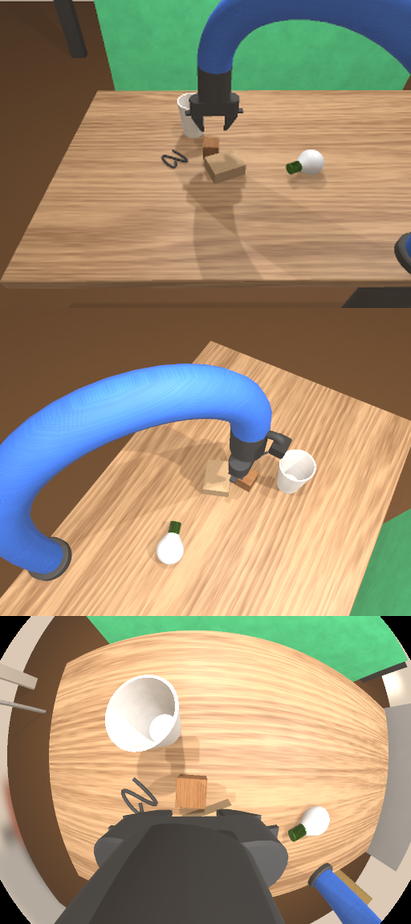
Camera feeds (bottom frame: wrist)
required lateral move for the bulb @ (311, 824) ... right
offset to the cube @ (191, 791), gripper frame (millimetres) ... 5 to the left; 12 up; 41 forward
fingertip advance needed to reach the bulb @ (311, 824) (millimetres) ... 40
